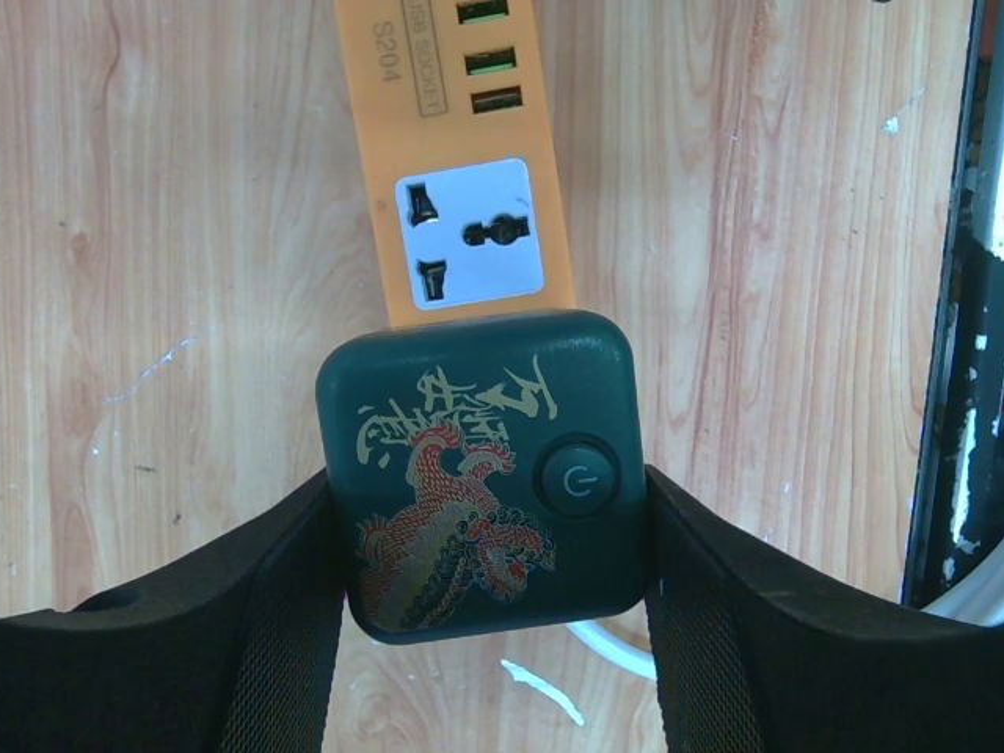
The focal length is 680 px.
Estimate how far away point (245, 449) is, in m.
0.213
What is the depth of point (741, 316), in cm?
20.2
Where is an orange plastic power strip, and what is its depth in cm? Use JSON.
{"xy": [443, 55], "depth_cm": 16.3}
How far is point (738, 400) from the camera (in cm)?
20.5
